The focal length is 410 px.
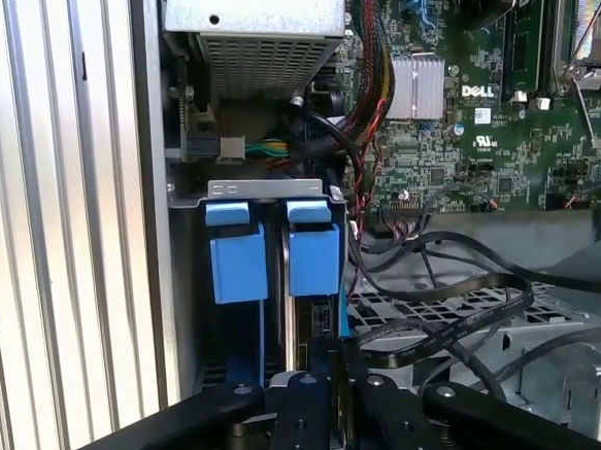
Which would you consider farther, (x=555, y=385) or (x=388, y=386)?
(x=555, y=385)

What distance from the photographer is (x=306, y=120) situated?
0.742 feet

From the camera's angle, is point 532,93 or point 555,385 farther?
point 532,93

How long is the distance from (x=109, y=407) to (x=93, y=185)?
0.545ft

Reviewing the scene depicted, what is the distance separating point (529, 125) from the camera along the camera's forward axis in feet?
1.059

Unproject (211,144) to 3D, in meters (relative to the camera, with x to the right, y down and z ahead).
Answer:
(-0.037, -0.033, 0.169)

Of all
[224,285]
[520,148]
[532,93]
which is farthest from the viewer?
[520,148]

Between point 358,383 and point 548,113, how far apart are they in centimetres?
31.2

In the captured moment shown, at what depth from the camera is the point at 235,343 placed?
0.880 ft

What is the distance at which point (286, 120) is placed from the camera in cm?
26.3

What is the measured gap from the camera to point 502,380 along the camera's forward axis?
240 millimetres

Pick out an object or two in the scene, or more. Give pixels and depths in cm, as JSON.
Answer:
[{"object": "disk", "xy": [311, 260], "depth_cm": 16.4}]

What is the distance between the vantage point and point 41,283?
0.285 m

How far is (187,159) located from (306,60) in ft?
0.219

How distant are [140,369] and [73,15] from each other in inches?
9.93

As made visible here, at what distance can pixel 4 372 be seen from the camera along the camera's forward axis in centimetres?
28.7

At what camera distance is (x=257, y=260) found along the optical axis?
0.161m

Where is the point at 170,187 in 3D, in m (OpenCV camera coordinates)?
(-0.047, -0.013, 0.147)
